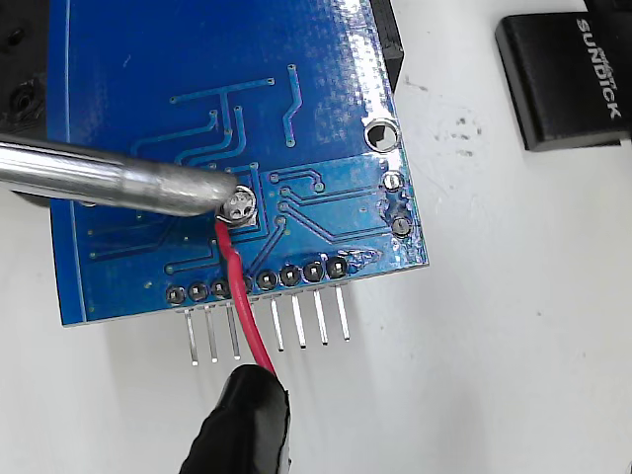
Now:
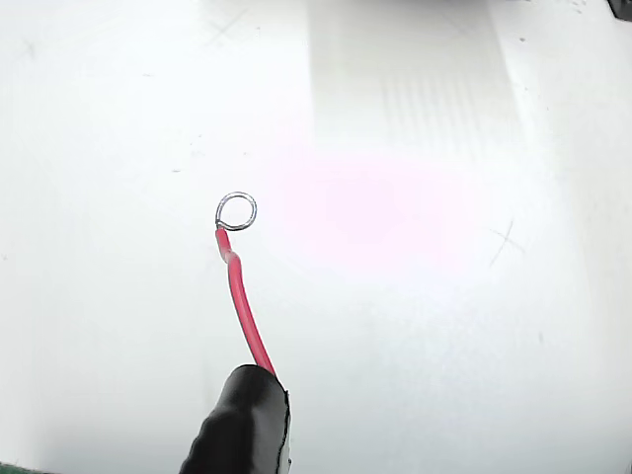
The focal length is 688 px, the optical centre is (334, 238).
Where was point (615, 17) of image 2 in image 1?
[525, 147]
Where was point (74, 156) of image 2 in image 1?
out of view
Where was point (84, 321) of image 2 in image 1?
out of view
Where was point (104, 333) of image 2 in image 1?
out of view
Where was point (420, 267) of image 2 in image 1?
out of view
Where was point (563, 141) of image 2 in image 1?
[433, 401]
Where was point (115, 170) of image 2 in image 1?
out of view
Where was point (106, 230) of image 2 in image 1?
out of view
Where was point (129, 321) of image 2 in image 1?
out of view
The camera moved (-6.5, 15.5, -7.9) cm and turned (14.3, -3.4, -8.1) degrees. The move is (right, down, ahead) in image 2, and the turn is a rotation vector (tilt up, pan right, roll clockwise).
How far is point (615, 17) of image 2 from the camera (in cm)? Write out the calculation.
Match in image 1: (525, 147)
Lens distortion: too large to triangulate
Depth by eye: about 31.4 cm
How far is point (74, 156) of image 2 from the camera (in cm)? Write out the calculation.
Match in image 1: out of view, so can't triangulate
Depth by eye: about 27.5 cm
